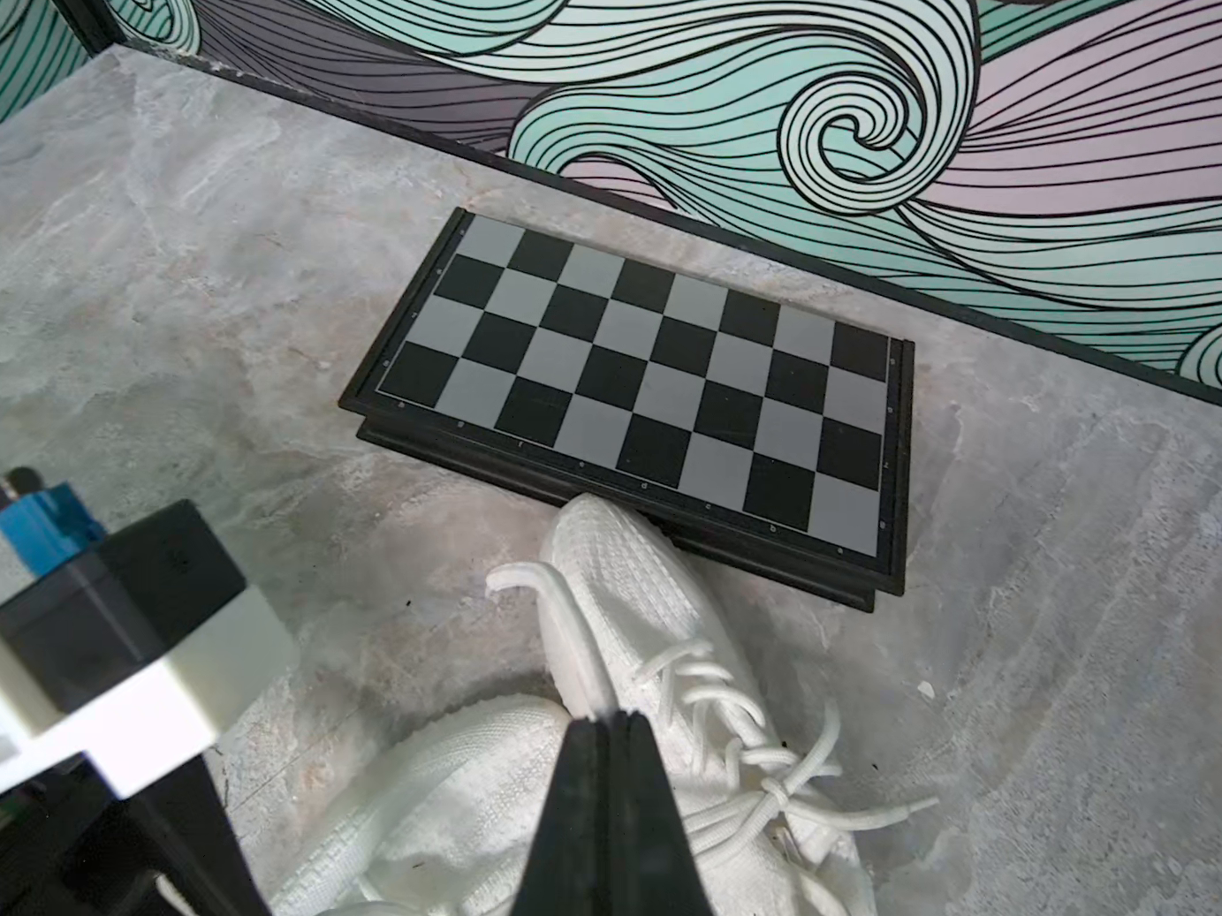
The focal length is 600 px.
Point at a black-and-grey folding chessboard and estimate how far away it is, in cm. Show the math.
Location: (568, 372)
Opposite edges: (395, 310), (906, 482)
Size in the image = sqrt((906 - 395)^2 + (482 - 310)^2) = 539 px
Physical size ≈ 31.8 cm
Depth = focal length * physical size / size in the image = 600 * 31.8 / 539 = 35.4 cm
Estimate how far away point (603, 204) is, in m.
0.513
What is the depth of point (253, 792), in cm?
28.4
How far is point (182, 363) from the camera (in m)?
0.406
